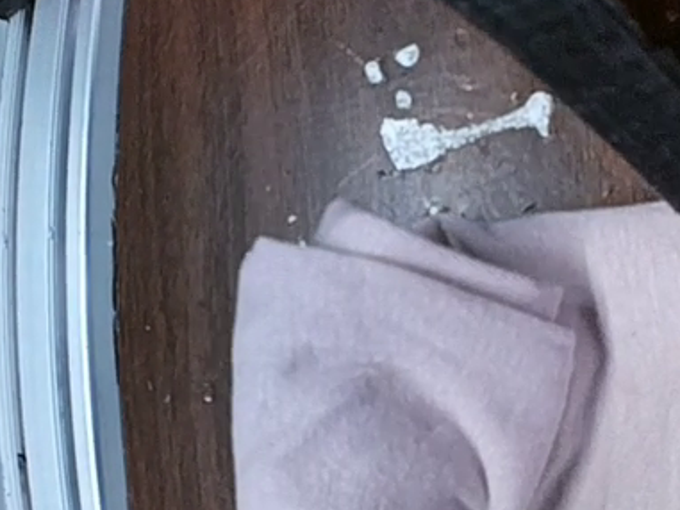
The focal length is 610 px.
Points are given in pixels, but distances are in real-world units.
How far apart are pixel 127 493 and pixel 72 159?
0.09 metres

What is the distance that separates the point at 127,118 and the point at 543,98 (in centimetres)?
10.6

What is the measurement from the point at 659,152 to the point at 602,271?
0.114 ft

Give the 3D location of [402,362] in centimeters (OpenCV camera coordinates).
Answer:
(0.9, 1.5, 8.5)

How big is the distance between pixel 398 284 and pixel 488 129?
0.111 ft

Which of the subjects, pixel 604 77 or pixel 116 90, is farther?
pixel 116 90

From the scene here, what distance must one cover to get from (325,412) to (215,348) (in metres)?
0.05

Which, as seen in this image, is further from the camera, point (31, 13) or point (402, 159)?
point (31, 13)

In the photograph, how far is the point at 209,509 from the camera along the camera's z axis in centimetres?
12.7

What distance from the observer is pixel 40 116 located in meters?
0.17

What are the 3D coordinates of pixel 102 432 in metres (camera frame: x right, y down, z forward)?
(-0.064, 0.047, 0.150)

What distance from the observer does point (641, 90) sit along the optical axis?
0.05 m

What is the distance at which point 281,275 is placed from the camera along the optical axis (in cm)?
9.3

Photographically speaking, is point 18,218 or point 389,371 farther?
point 18,218

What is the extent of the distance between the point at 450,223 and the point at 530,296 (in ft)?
0.07

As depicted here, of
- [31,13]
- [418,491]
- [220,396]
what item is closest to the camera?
[418,491]

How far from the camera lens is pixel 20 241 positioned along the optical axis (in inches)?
6.87

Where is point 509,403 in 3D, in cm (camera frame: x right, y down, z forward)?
(2.4, 2.1, 8.2)

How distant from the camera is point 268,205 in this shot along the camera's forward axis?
124 millimetres

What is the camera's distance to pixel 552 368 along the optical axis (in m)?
0.08

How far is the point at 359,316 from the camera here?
8.8 centimetres

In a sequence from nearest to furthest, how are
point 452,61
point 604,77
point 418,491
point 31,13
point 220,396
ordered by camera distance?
point 604,77 → point 418,491 → point 452,61 → point 220,396 → point 31,13

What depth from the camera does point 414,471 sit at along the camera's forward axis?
8.0 centimetres
